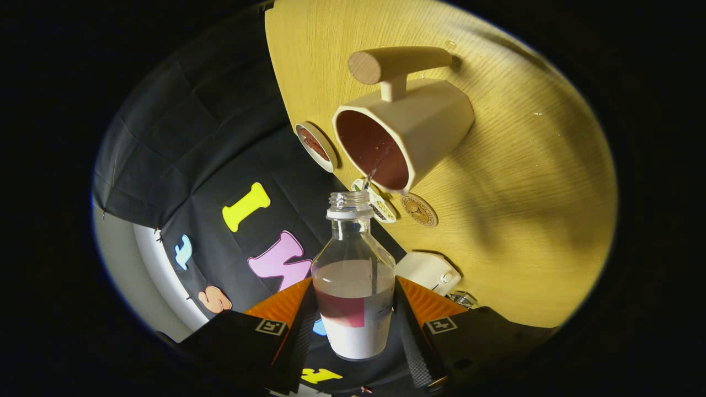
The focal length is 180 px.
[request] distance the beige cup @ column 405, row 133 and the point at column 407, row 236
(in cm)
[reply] About 45.7 cm.
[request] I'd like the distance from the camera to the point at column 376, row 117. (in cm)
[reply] 9.1 cm, roughly.
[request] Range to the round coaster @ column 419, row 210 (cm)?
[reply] About 33.4 cm.
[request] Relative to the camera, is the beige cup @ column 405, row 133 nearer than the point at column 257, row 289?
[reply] Yes.
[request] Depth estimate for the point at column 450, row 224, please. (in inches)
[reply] Its depth is about 11.3 in.
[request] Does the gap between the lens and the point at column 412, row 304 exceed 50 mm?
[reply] Yes.
